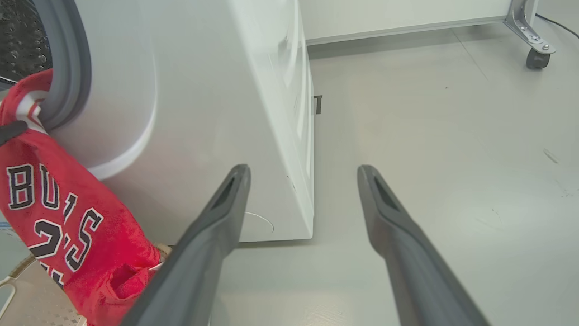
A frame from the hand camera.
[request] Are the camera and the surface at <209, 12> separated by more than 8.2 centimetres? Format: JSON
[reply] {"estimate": true}
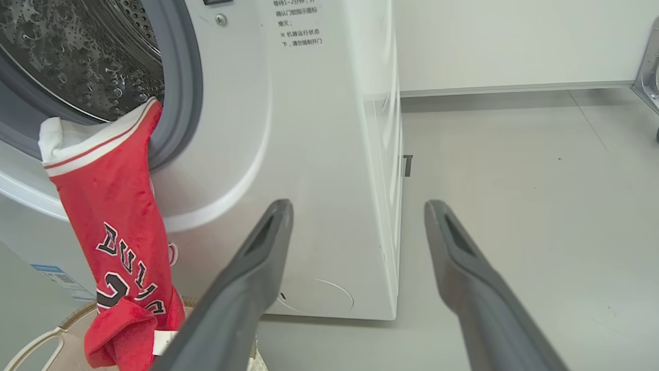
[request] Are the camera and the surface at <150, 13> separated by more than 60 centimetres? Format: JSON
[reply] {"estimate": false}
